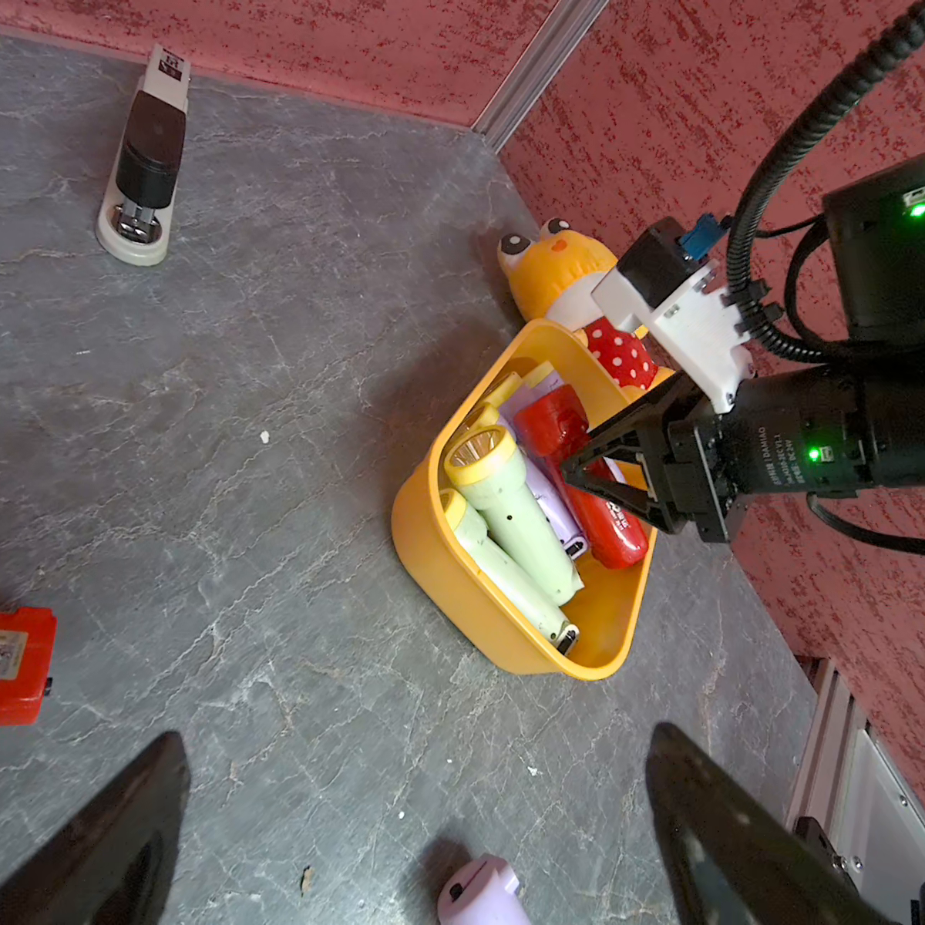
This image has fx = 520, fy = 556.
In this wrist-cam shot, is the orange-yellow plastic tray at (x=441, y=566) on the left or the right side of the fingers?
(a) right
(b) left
(a) right
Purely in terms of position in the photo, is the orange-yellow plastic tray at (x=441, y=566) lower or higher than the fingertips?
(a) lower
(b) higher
(b) higher
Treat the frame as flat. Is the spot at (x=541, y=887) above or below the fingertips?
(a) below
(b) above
(a) below
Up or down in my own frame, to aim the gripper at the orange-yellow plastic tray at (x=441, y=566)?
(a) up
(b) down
(b) down
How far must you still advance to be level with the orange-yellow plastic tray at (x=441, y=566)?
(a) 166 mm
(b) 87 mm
(a) 166 mm
